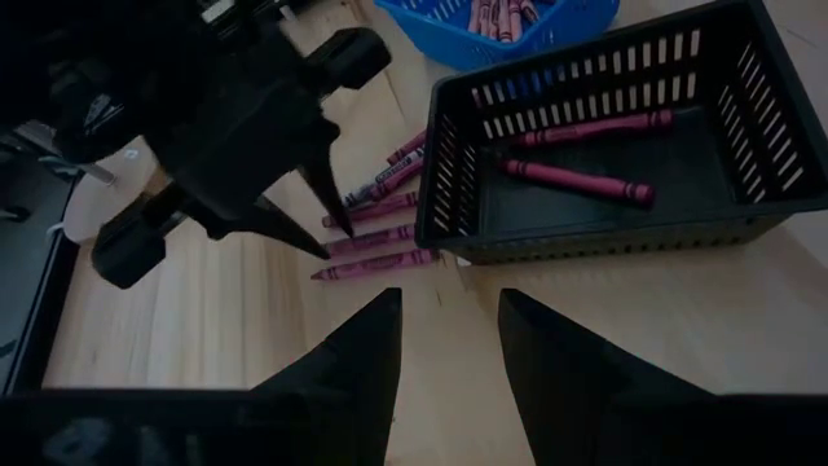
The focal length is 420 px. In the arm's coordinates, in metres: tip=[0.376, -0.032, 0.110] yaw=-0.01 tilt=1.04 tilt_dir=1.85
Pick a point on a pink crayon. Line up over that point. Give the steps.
Pink crayon: at (349, 272)
Where the gripper would land: (545, 406)
Gap right in the image: about -0.109 m
Gap up in the image: about 0.093 m
Image right, in the arm's axes = (cos(yaw), sin(yaw)) = (cos(-0.01), sin(-0.01)) = (1.000, -0.010)
Image up, in the arm's axes = (-sin(yaw), cos(yaw)) = (0.010, 1.000)
Move = gap right * image right + gap up * image up = -0.109 * (1.000, -0.010) + 0.093 * (0.010, 1.000) = (-0.108, 0.094) m
Target = tip + move = (0.376, -0.032) + (-0.108, 0.094) = (0.268, 0.062) m
Distance to move = sqrt((-0.108)^2 + 0.094^2) = 0.143 m
Lined up already (within 0.02 m)? 0.143 >= 0.02, so no
